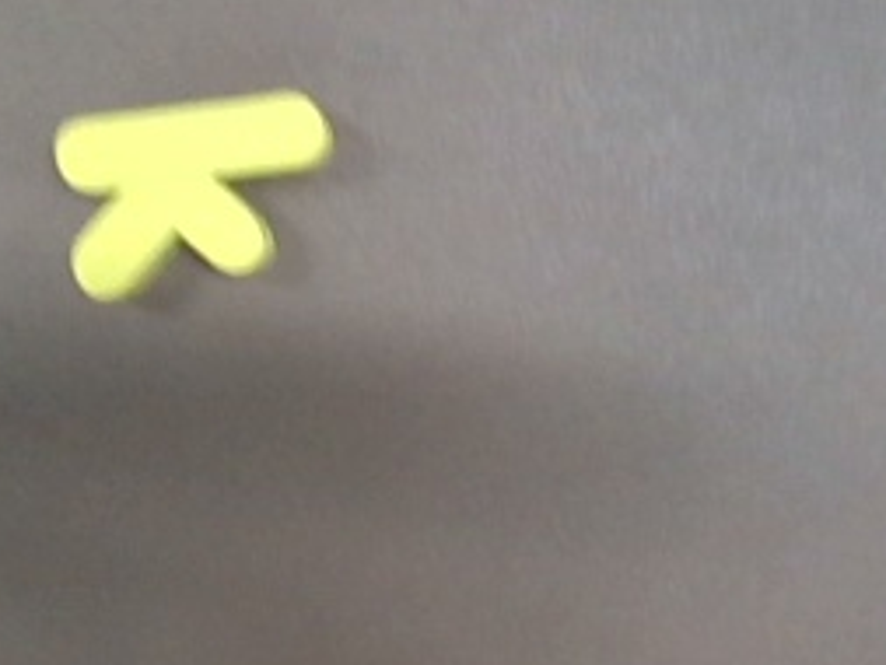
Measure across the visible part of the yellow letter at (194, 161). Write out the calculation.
Real size ≈ 2.0 cm
Edges: (186, 103), (211, 266)
Size in the image = √((211 - 186)² + (266 - 103)²) = 165 px
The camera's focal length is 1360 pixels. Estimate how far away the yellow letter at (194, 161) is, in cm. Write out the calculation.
Depth = focal length × real size / size in the image = 1360 × 2.0 / 165 = 16.5 cm
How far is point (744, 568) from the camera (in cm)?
18.4
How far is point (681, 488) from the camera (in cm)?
18.2
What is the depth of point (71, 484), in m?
0.18
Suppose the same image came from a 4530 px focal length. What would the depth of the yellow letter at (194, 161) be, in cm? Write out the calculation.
Depth = focal length × real size / size in the image = 4530 × 2.0 / 165 = 54.9 cm
